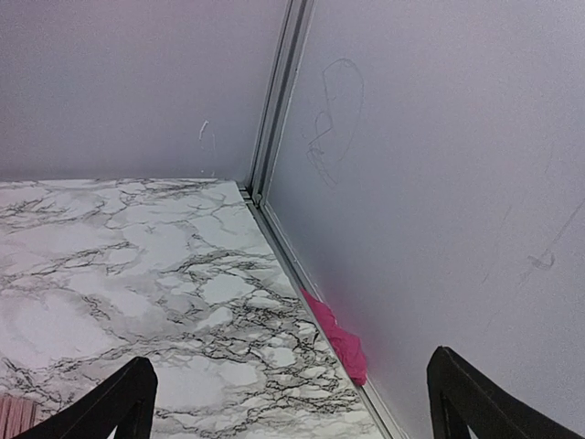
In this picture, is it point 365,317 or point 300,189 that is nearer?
point 365,317

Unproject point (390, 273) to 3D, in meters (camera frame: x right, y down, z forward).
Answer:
(0.104, 0.056, 0.295)

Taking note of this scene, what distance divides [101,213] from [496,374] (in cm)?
46.8

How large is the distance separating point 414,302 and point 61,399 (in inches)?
12.14

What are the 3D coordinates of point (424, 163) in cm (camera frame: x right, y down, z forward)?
(12.2, -4.7, 25.5)

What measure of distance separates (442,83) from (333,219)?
0.690 feet

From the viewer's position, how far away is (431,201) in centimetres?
24.8

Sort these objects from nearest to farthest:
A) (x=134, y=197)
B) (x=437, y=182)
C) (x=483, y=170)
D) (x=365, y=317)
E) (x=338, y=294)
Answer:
(x=483, y=170) → (x=437, y=182) → (x=365, y=317) → (x=338, y=294) → (x=134, y=197)

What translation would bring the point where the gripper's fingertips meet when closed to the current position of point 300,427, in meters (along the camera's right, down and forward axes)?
(0.011, 0.111, 0.113)

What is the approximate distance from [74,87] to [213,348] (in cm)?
42.0

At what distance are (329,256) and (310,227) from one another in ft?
0.196

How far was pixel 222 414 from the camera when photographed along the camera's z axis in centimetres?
20.3

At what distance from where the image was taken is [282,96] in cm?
49.2

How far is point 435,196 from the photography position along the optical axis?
0.245 metres

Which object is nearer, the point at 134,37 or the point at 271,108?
the point at 134,37

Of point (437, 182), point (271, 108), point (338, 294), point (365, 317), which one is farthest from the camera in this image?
point (271, 108)

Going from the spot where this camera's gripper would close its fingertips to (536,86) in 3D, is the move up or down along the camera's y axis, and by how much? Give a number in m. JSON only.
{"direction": "up", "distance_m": 0.140}

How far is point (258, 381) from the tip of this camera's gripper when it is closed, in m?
0.168

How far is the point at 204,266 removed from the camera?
345mm

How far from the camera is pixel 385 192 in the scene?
30.2 centimetres

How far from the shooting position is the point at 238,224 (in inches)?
17.04

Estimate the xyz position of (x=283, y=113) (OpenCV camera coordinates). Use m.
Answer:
(-0.002, -0.171, 0.506)

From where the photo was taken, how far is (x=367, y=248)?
327mm

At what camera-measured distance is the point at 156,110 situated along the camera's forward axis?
45.1 cm

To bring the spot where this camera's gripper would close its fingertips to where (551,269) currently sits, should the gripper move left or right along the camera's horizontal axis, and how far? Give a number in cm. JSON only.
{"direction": "right", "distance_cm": 17.0}

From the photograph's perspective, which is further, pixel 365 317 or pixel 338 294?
pixel 338 294

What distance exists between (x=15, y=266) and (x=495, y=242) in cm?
45.4
